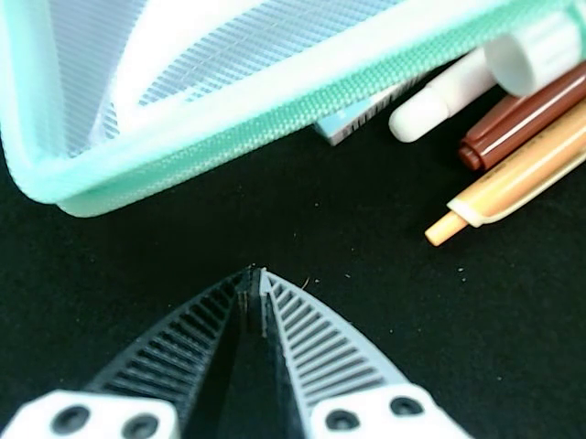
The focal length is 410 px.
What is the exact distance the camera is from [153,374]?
8.7 centimetres

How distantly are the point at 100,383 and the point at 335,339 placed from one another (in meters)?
0.05

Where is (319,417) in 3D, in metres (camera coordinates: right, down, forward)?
(0.005, 0.036, 0.073)

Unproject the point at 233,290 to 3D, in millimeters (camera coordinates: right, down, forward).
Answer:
(-18, 22, 125)

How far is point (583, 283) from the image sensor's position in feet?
0.49

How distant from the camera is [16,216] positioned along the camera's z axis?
19.3 centimetres

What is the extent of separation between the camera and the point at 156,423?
71 millimetres

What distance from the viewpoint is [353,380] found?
87 mm

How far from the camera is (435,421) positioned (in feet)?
0.24

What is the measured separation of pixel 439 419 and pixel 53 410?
6.7cm

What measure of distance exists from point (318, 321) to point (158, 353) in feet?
0.13

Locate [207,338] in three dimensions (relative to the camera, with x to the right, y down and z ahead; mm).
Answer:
(-21, 30, 101)

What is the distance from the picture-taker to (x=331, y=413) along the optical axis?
7.4 centimetres

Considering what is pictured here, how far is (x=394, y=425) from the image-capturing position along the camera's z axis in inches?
2.83

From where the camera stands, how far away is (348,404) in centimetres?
7.6

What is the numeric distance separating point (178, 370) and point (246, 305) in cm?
3.7
